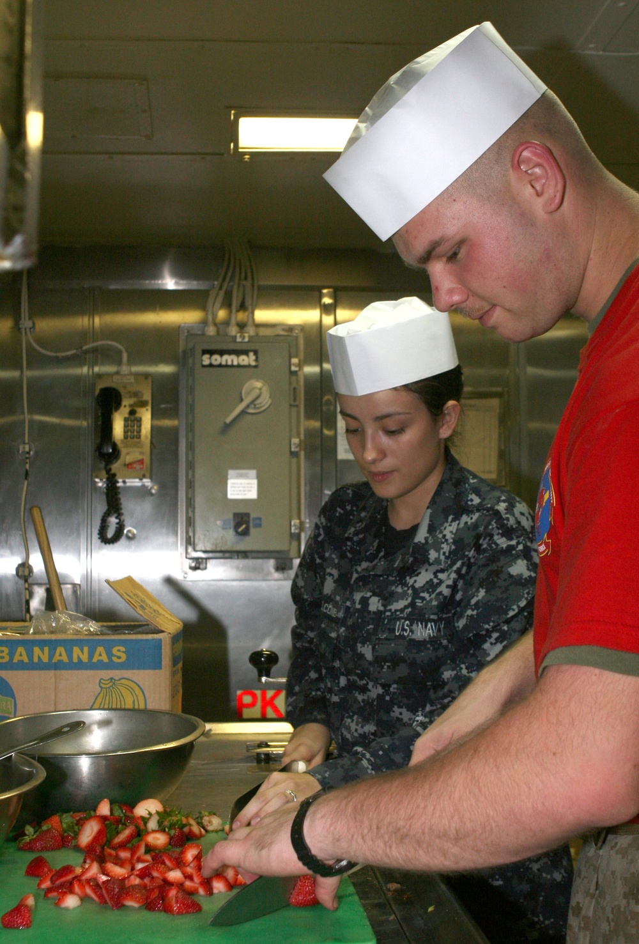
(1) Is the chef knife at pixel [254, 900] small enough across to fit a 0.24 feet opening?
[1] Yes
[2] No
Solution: 1
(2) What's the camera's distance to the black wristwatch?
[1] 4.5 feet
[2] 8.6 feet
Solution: 1
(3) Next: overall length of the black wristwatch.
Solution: 0.3 feet.
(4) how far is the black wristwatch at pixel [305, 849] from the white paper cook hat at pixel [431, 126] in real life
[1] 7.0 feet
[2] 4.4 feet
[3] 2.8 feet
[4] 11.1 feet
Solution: 3
